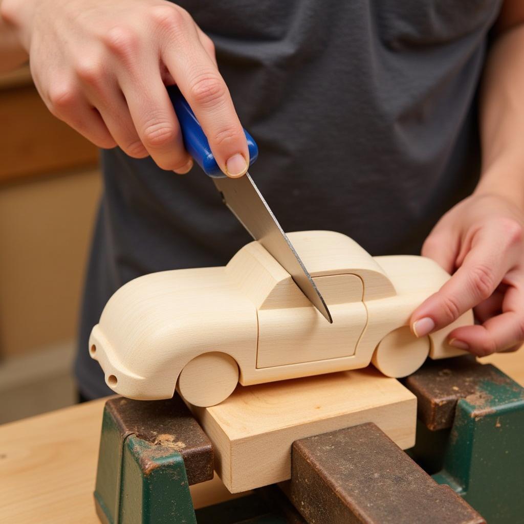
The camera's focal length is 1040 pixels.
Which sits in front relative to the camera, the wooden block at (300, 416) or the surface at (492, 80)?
The wooden block at (300, 416).

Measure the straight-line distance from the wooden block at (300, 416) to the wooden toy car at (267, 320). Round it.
Approx. 6cm.

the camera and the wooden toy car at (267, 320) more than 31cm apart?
Yes.

